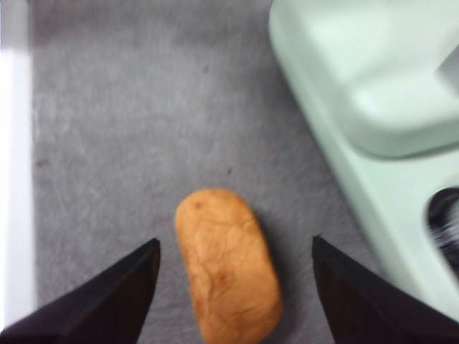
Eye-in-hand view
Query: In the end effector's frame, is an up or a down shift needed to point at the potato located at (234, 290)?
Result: Down
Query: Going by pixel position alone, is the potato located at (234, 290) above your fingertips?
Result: No
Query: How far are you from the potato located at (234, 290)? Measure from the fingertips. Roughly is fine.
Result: Around 2 inches
